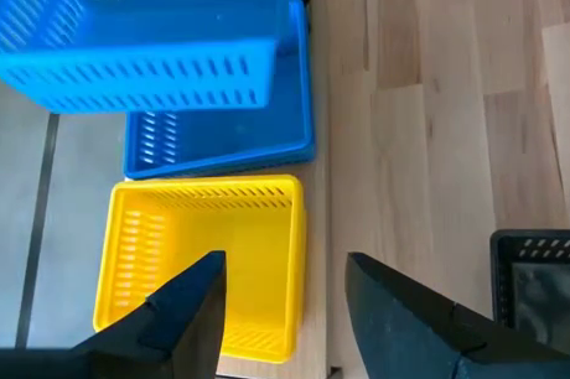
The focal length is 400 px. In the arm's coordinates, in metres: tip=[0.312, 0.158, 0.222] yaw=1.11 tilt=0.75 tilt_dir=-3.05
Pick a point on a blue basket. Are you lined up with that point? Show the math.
Blue basket: at (218, 143)
Going straight down, the gripper lands at: (403, 298)
Error right in the picture ~ -0.144 m
Error up in the picture ~ 0.140 m
Picture right, in the arm's axes = (cos(yaw), sin(yaw)) = (cos(1.11), sin(1.11)) = (0.445, 0.896)
Picture up, in the arm's axes = (-sin(yaw), cos(yaw)) = (-0.896, 0.445)
Move = error right * picture right + error up * picture up = -0.144 * (0.445, 0.896) + 0.140 * (-0.896, 0.445) = (-0.190, -0.067) m
Goal = tip + move = (0.312, 0.158) + (-0.190, -0.067) = (0.122, 0.091) m
Length of the move = sqrt((-0.190)**2 + (-0.067)**2) = 0.201 m
Lined up (within 0.02 m)? 0.201 >= 0.02, so no
